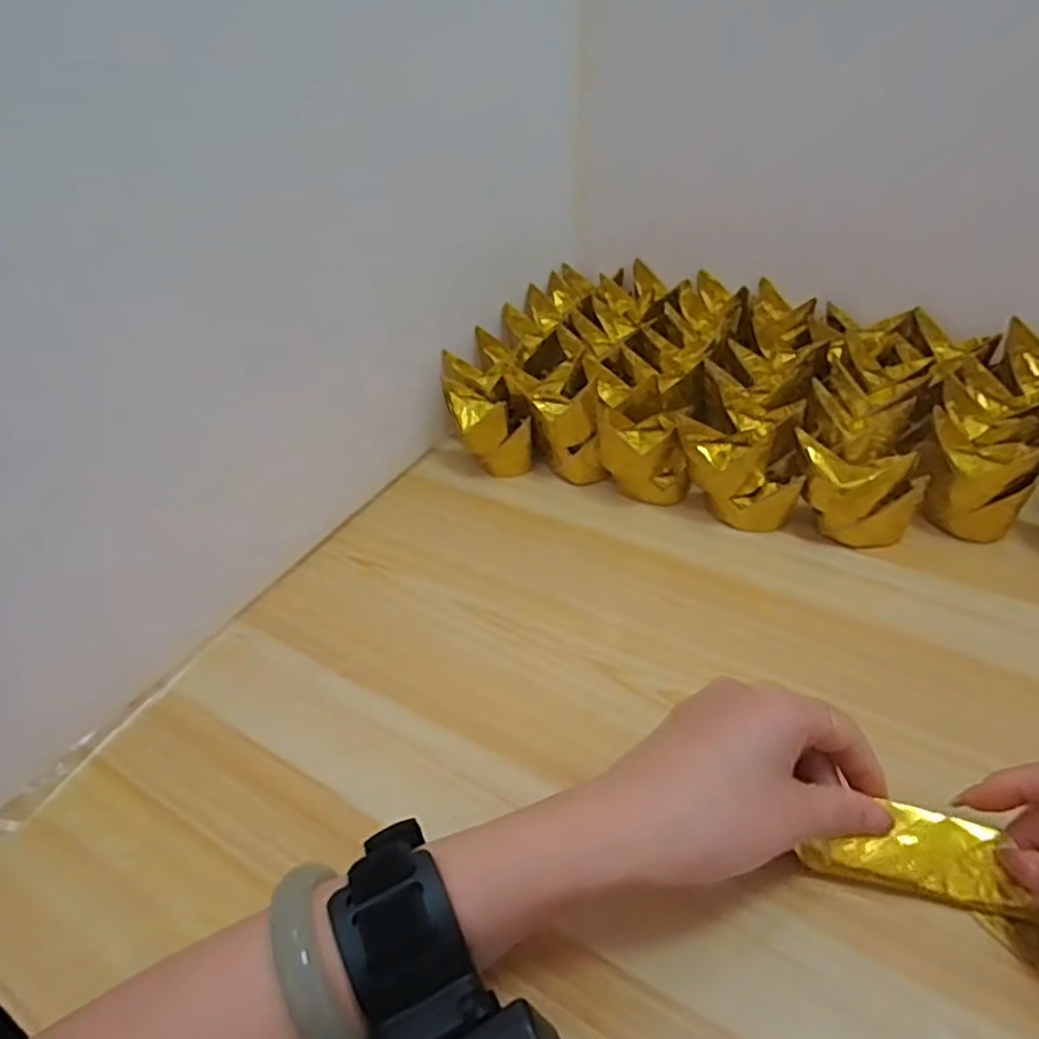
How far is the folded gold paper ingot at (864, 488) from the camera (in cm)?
42.7
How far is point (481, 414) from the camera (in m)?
0.496
